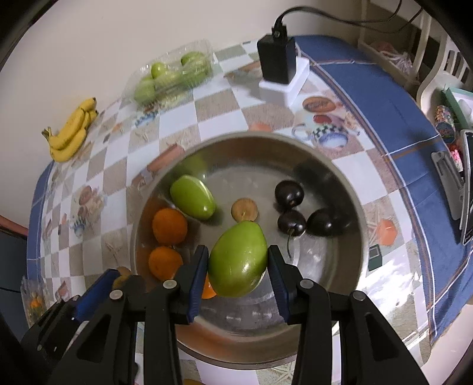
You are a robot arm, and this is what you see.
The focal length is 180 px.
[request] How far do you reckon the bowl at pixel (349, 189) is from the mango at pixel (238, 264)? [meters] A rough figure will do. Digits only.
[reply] 0.12
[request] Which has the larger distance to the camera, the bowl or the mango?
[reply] bowl
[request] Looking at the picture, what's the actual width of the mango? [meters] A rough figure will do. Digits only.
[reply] 0.04
